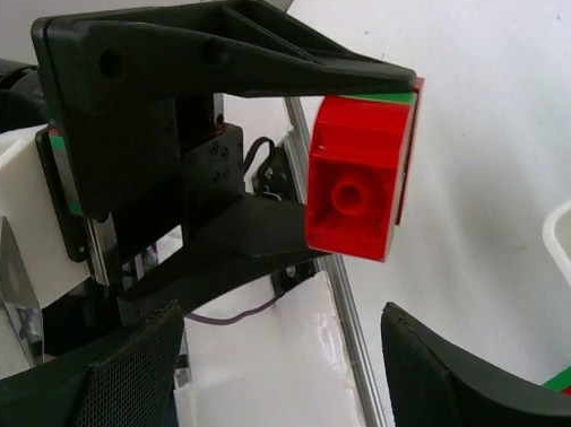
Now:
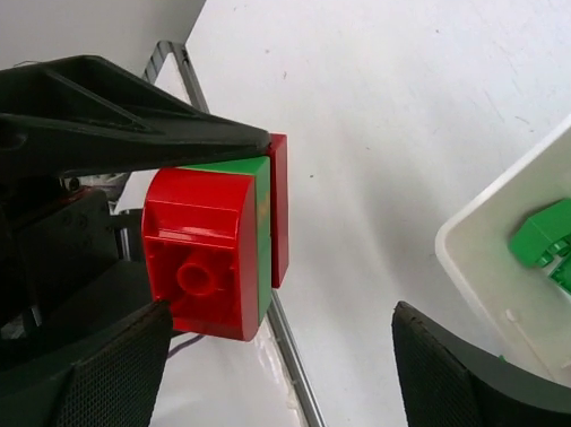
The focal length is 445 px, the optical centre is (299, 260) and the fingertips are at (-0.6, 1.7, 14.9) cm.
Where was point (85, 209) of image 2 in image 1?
[227, 143]
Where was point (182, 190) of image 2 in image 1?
[347, 114]
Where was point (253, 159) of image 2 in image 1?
[403, 94]
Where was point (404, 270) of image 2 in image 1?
[488, 260]
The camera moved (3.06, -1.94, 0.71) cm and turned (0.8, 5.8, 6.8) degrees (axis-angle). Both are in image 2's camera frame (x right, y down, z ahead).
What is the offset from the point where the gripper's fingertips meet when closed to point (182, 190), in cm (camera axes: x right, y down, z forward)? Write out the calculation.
Match in image 1: (347, 114)
Lens distortion: small
With the camera's turn undone = (347, 114) rotated by (-0.8, -5.8, -6.8) degrees = (285, 119)
Disparity in x = 285 - 182 = 103 px
Pixels from centre = 285 - 299 = -14 px
Depth = (focal length · move right - pixels from centre · move ahead) / disparity = (445 · 3.06 - (-14) · 0.71) / 103 = (1361.7 - (-9.94)) / 103 = 1371.64 / 103 = 13.3 cm
Right of the camera = (x - centre x) · depth / focal length = (182 - 299) · 13.3 / 445 = -3.5 cm
Down from the camera = (y - centre y) · depth / focal length = (190 - 260) · 13.3 / 445 = -2.1 cm
Offset = (right, down, depth) - fingertips = (-3.5, -2.1, 13.3) - (-0.6, 1.7, 14.9) = (-2.9, -3.8, -1.6) cm
Between the fingers? no
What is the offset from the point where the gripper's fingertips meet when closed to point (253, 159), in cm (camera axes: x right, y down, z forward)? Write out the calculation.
Match in image 1: (403, 94)
Lens distortion: small
With the camera's turn undone = (403, 94) rotated by (-0.8, -5.8, -6.8) degrees = (337, 95)
Disparity in x = 337 - 253 = 84 px
Pixels from centre = 337 - 299 = 38 px
Depth = (focal length · move right - pixels from centre · move ahead) / disparity = (445 · 3.06 - 38 · 0.71) / 84 = (1361.7 - 26.98) / 84 = 1334.72 / 84 = 15.9 cm
Right of the camera = (x - centre x) · depth / focal length = (253 - 299) · 15.9 / 445 = -1.6 cm
Down from the camera = (y - centre y) · depth / focal length = (159 - 260) · 15.9 / 445 = -3.6 cm
Offset = (right, down, depth) - fingertips = (-1.6, -3.6, 15.9) - (-0.6, 1.7, 14.9) = (-1.0, -5.3, 1.0) cm
Between the fingers? no
